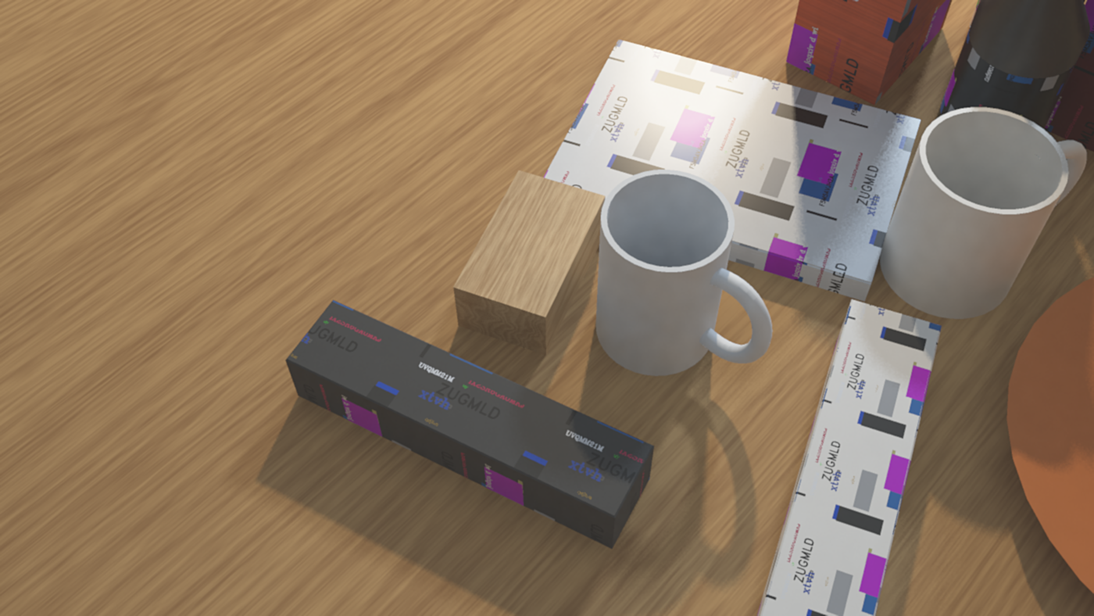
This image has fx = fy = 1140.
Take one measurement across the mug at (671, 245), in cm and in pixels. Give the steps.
Actual span ≈ 11.1 cm
Endpoints: (660, 169), (689, 367)
Apparent span = √((689 - 660)² + (367 - 169)²) = 200 px
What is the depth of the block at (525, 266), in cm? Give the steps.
Actual span ≈ 9.9 cm
Endpoints: (492, 336), (565, 184)
Apparent span = √((565 - 492)² + (336 - 184)²) = 169 px
Distance from the camera = focal length · actual span / apparent span = 1140 · 9.9 / 169 = 66.8 cm
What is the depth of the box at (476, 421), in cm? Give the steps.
Actual span ≈ 19.3 cm
Endpoints: (304, 337), (638, 500)
Apparent span = √((638 - 304)² + (500 - 337)²) = 372 px
Distance from the camera = focal length · actual span / apparent span = 1140 · 19.3 / 372 = 59.1 cm
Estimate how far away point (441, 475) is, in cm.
59.4
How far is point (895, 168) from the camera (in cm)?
69.3
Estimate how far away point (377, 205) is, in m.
0.702
